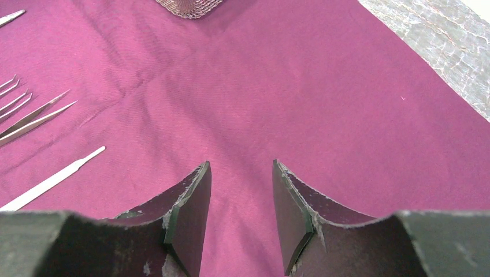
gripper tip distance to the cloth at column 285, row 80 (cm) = 17.9
